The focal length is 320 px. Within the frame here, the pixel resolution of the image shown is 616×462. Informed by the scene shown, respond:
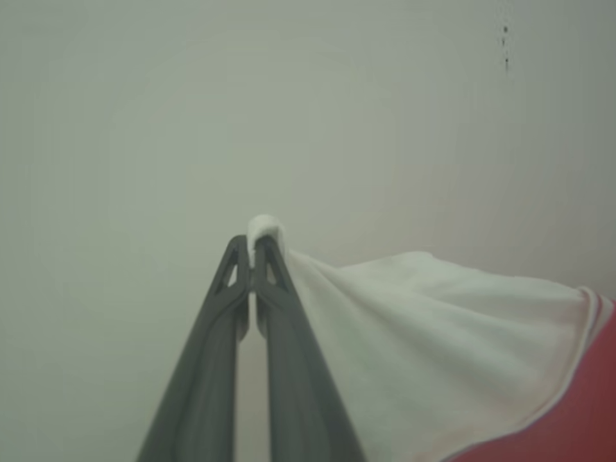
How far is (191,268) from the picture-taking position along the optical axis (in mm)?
248

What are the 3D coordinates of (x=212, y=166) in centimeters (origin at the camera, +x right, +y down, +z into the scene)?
(-7.9, -5.3, 25.1)

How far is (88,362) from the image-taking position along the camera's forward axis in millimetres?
243

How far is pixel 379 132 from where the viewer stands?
33.8 centimetres

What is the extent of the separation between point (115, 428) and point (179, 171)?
0.751 feet

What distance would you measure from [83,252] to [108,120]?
11.0 centimetres

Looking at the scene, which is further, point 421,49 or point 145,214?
point 421,49

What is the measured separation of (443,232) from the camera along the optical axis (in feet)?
0.99

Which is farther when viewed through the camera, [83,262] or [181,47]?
[181,47]

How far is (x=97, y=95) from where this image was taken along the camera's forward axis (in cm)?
24.8

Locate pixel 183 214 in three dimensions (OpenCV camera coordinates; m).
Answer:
(-0.101, -0.013, 0.244)

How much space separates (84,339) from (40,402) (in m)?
0.07

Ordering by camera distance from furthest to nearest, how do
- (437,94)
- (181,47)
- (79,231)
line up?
1. (437,94)
2. (181,47)
3. (79,231)

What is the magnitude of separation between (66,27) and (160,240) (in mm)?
245

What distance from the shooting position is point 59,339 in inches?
9.33

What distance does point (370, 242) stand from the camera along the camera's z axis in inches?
10.65

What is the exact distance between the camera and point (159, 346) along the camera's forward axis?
25.1 cm

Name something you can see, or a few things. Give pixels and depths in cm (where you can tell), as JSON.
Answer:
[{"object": "sleeve", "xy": [265, 227]}, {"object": "pale wall", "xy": [51, 129], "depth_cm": 22.5}, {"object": "shirt", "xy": [435, 341]}]
